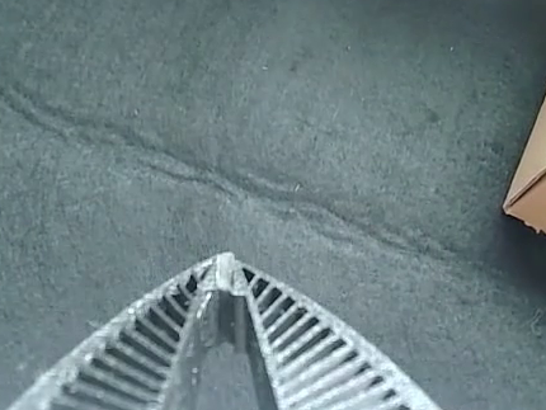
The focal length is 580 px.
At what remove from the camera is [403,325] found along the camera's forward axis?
218 mm

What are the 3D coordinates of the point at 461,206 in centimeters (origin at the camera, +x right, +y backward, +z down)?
(7.7, -23.7, 0.0)

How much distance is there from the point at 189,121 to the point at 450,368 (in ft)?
0.46

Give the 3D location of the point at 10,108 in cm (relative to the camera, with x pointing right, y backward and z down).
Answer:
(-10.6, -23.3, -3.9)

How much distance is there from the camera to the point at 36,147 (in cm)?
22.7

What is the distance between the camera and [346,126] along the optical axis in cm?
24.4

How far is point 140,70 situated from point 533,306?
0.19 m

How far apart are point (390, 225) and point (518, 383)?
0.241ft

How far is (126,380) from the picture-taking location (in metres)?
0.09

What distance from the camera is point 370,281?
222mm

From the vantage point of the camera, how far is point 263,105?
0.24 metres

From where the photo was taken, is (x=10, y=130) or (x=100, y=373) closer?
(x=100, y=373)

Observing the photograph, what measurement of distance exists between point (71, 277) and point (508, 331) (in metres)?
0.16

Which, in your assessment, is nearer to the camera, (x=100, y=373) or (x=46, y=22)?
(x=100, y=373)

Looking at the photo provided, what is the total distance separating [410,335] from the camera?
0.713 feet

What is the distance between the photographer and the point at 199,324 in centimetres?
11.2

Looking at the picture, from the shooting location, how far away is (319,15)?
0.27 meters

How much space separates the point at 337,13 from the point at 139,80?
9.7 centimetres

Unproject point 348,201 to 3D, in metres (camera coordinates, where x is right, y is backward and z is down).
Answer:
(0.030, -0.232, -0.002)

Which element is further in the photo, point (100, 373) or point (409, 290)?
point (409, 290)

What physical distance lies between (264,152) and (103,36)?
9.1 cm
